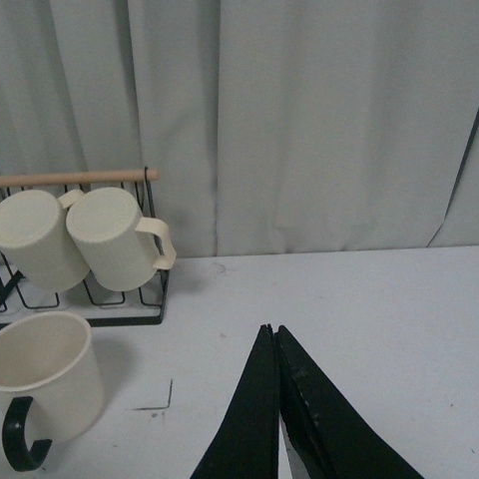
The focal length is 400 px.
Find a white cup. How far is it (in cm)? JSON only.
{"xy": [26, 225], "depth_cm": 39.6}
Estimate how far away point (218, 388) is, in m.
0.406
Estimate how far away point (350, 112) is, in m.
0.479
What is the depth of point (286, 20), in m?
0.417
